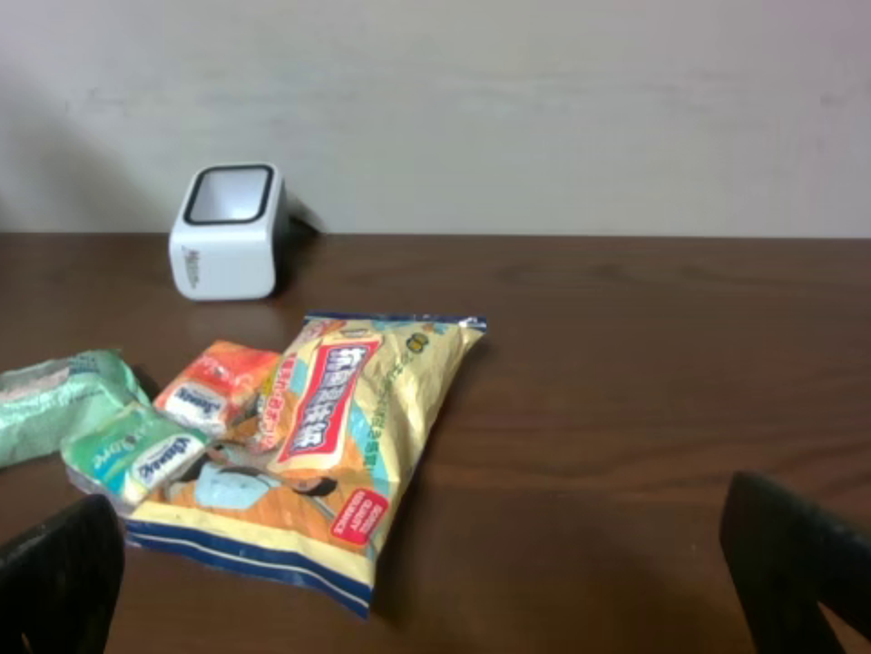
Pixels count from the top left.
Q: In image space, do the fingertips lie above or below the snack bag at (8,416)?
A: The fingertips appear below the snack bag at (8,416) in the camera image.
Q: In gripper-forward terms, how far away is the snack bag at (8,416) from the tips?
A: Roughly 8.2 in.
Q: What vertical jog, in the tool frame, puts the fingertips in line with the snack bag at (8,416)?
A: Shift 4.6 in down.
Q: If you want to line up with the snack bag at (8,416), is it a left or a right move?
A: Hmm, left.
